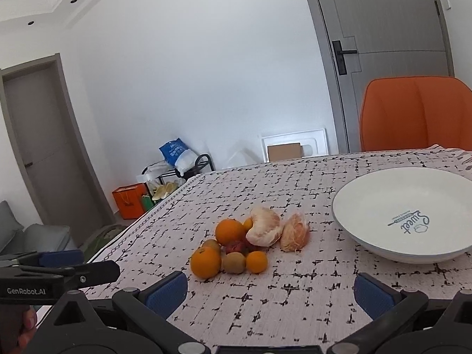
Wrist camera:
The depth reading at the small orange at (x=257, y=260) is 11.4 in.
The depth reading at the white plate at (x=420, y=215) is 11.7 in.
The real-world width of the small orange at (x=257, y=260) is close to 1.0 in.
